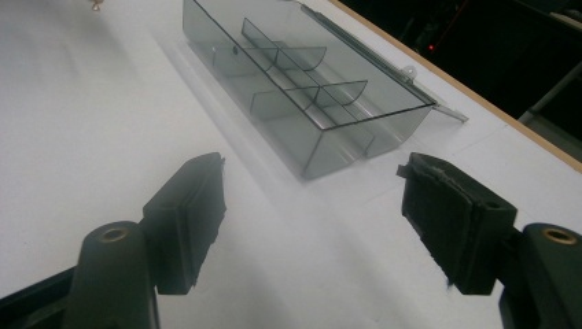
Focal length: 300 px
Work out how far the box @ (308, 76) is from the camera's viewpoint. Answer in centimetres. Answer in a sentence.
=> Its depth is about 29.1 centimeters.
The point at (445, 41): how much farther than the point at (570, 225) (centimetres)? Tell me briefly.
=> 158.2 centimeters more distance.
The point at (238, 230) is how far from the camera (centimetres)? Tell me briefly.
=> About 15.1 centimeters from the camera.
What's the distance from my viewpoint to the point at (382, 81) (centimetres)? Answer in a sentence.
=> The point at (382, 81) sits about 25.4 centimeters away.
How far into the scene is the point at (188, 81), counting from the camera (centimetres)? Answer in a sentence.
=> I'd estimate 23.1 centimeters.
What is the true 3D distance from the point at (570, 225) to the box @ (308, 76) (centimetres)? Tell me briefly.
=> About 25.4 centimeters.
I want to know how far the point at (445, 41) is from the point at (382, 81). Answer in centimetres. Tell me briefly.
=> 192.0 centimeters or so.
